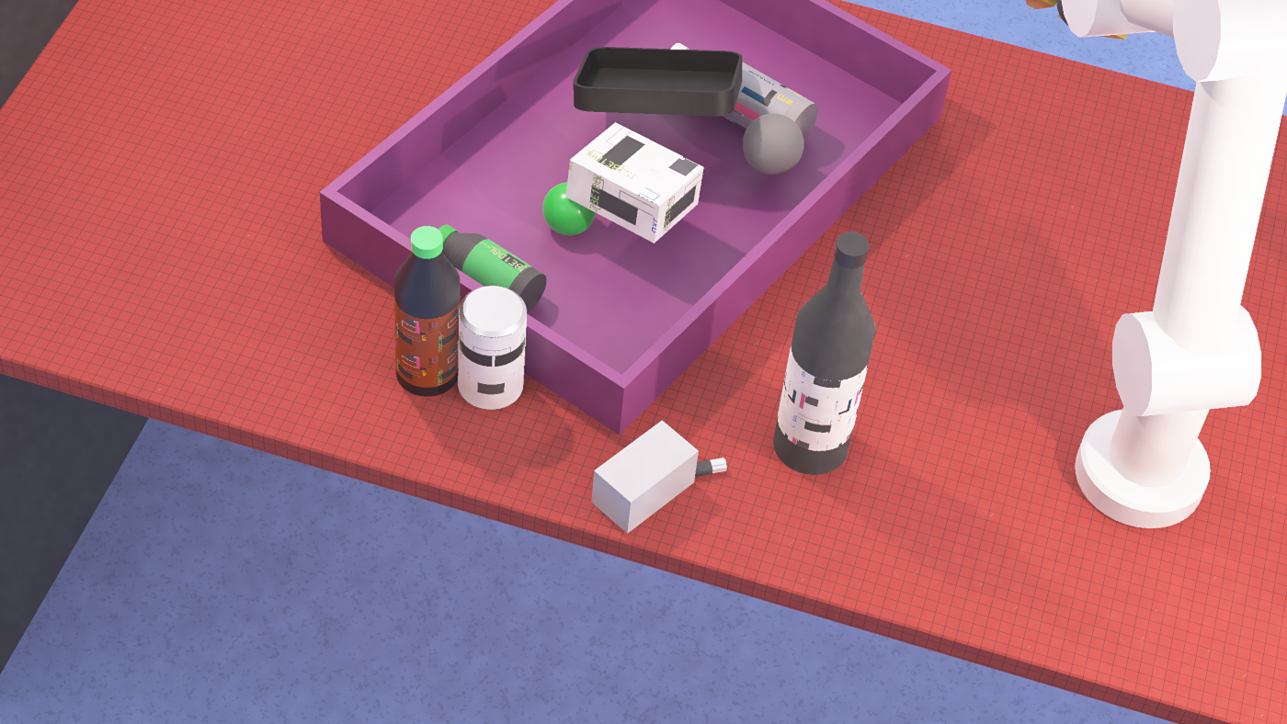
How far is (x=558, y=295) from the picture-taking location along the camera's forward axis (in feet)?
7.899

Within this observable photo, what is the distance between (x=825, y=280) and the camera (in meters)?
2.451

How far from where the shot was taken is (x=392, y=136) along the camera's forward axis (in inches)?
95.95

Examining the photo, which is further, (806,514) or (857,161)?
(857,161)

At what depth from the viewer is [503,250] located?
238.0cm

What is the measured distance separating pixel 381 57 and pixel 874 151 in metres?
0.578

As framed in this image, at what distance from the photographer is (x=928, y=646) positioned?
2194 millimetres

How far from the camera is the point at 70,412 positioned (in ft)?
9.750

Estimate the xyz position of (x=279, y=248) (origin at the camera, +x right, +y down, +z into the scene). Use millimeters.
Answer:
(-384, -120, 2426)

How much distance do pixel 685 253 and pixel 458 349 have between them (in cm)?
30.0

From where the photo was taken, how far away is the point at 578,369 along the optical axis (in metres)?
2.273

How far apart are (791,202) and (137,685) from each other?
1.122 m

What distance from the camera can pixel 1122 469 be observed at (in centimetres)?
226.2

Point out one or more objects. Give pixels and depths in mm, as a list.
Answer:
- plug (711, 467): 2269 mm
- can (491, 347): 2228 mm

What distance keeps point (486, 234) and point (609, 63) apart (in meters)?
0.258

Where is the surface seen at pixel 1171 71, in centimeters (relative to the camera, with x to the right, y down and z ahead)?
(89.4, -49.2, 388.2)

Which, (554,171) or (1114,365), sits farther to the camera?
(554,171)

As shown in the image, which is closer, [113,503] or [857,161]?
[857,161]
